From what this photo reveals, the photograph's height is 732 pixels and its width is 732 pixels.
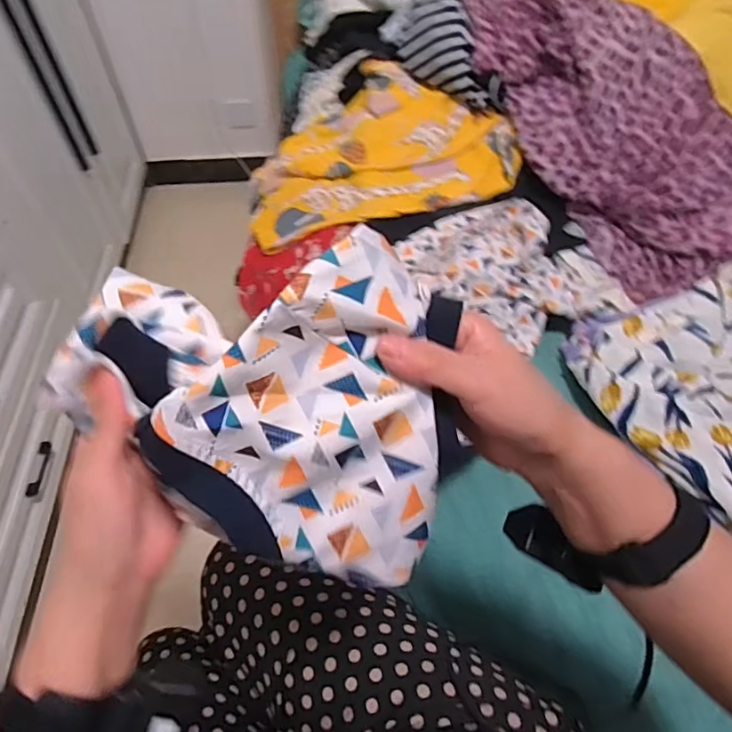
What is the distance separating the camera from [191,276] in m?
1.649

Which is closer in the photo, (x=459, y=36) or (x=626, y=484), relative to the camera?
(x=626, y=484)

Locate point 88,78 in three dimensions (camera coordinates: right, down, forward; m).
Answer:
(-0.695, -0.719, 1.239)

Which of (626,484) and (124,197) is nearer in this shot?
(626,484)

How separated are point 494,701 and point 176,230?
58.79 inches

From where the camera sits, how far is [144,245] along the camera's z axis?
156.3 cm

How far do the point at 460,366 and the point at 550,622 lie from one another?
0.420m

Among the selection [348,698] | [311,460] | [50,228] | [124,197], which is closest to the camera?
[311,460]

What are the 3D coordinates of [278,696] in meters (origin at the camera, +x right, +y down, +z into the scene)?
(-0.085, 0.313, 0.511)

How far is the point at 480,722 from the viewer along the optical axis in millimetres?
449

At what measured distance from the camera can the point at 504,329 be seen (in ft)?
2.453

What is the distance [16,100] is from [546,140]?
101.5 centimetres

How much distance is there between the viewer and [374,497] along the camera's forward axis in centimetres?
28.5

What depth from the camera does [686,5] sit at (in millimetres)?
767

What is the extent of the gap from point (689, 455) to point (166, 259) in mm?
1459

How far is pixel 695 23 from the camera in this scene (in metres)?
0.777

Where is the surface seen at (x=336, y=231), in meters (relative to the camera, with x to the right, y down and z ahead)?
(-0.050, -0.219, 0.844)

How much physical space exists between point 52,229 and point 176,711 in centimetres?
114.8

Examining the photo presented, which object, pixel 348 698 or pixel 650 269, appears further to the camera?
pixel 650 269

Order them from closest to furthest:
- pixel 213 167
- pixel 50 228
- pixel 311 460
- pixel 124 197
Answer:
1. pixel 311 460
2. pixel 50 228
3. pixel 124 197
4. pixel 213 167

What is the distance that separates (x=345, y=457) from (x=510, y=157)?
0.687 metres

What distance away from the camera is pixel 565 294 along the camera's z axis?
729mm

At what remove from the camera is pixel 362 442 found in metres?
0.282
